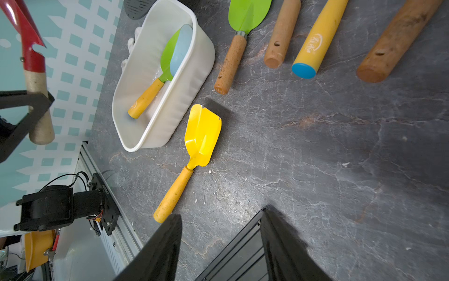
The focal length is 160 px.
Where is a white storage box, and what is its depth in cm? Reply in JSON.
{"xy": [184, 97], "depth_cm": 26.2}
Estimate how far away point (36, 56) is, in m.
0.166
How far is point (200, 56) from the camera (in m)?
0.237
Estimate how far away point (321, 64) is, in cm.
18.1
